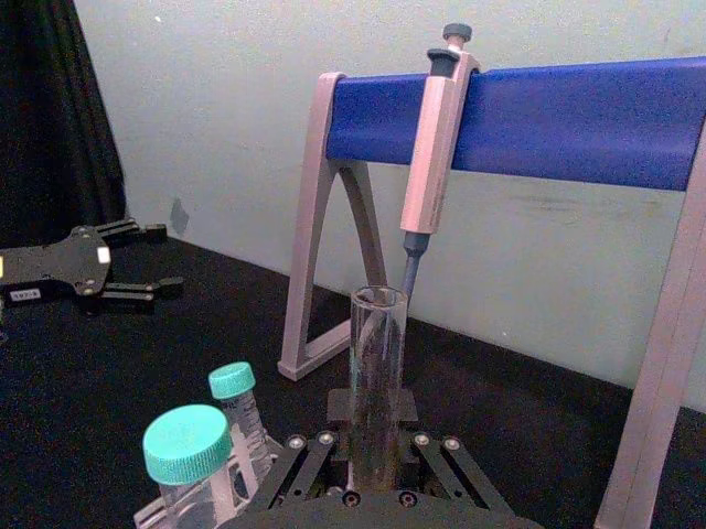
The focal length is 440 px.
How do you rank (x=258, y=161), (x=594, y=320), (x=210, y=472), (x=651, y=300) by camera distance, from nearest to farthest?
(x=210, y=472), (x=651, y=300), (x=594, y=320), (x=258, y=161)

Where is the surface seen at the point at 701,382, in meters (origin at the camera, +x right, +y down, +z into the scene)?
(0.285, 0.096, 0.350)

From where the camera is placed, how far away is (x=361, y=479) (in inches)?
5.43

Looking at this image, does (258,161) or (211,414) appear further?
(258,161)

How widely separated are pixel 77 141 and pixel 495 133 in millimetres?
861

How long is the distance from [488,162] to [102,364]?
414 mm

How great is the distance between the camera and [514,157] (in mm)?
274

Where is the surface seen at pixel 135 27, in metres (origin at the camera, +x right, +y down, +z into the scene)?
(-0.355, -0.394, 0.710)

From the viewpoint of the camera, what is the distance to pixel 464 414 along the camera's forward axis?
1.181 feet

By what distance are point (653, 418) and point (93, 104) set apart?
0.99 metres

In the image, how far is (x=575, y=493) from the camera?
286 millimetres

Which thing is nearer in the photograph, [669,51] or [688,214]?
[688,214]

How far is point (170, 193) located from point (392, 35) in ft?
1.77

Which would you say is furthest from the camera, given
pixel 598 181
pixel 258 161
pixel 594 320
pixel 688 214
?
pixel 258 161

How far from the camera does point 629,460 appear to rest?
0.24 metres

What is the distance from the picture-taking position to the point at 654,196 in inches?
13.25

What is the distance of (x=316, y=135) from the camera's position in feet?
1.22

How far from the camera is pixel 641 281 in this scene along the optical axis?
1.182ft

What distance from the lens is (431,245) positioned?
0.48 meters

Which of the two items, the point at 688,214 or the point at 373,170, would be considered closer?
the point at 688,214

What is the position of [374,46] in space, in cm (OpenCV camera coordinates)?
(2.5, -22.8, 45.2)

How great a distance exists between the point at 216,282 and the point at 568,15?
0.52 metres

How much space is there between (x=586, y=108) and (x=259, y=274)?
50.2 centimetres
